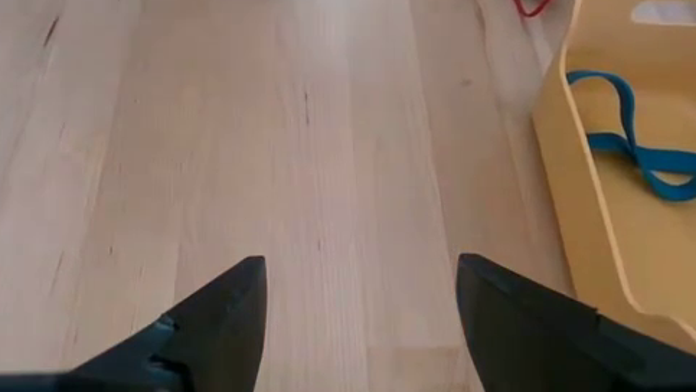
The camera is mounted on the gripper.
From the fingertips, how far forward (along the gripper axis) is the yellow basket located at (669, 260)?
0.128 m in the pointing direction.

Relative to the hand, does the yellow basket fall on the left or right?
Right, as far as I can tell.

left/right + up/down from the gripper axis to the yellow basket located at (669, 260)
You'd move 0.182 m to the right and 0.062 m down.

